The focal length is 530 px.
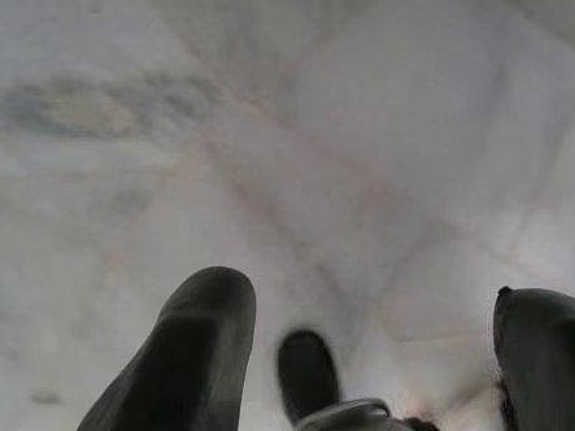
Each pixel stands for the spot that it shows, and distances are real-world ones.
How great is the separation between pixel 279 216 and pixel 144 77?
9.63 inches

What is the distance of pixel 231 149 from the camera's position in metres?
0.67

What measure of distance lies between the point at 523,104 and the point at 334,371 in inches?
16.71

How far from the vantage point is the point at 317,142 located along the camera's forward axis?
26.22 inches

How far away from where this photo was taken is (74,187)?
668 millimetres

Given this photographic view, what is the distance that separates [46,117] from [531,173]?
2.035 feet

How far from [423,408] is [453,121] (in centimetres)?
36.7

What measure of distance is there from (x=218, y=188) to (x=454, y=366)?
1.216 feet

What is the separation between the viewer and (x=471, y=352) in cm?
63.5

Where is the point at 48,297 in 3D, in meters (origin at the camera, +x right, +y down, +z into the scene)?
(-0.290, 0.101, 0.653)

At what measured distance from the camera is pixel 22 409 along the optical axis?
2.100ft

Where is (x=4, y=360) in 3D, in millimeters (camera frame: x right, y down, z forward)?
(-342, 176, 647)

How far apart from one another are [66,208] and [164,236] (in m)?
0.12

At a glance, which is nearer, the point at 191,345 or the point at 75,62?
the point at 191,345

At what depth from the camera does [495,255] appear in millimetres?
648

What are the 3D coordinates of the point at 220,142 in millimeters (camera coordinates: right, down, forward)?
(-84, -91, 669)

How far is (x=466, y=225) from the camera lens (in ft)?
2.14

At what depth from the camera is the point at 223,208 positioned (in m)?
0.66

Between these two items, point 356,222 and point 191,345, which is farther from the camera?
point 356,222

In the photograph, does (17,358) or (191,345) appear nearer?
(191,345)

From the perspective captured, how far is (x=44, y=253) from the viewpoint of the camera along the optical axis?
659mm
